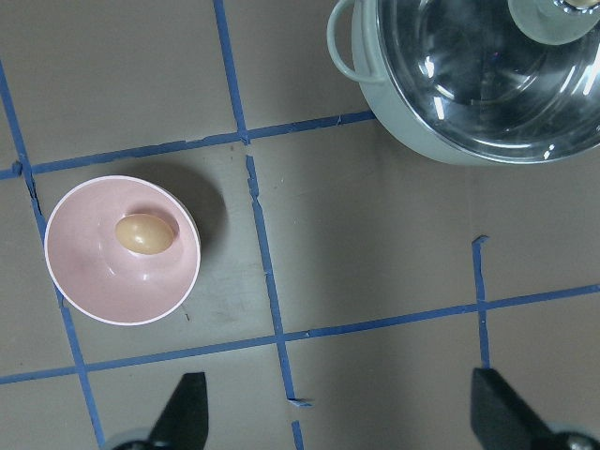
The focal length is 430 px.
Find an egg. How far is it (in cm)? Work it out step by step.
Location: (145, 233)
Edges: (115, 234), (174, 234)
Span in the image = 174 − 115 = 59 px
Actual span ≈ 6.0 cm
Depth = focal length × actual span / span in the image = 430 × 6.0 / 59 = 43.7 cm
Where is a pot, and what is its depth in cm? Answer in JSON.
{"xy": [412, 141], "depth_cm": 37.9}
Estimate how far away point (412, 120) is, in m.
0.34
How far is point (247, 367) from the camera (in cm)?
51.7
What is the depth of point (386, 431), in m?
0.54
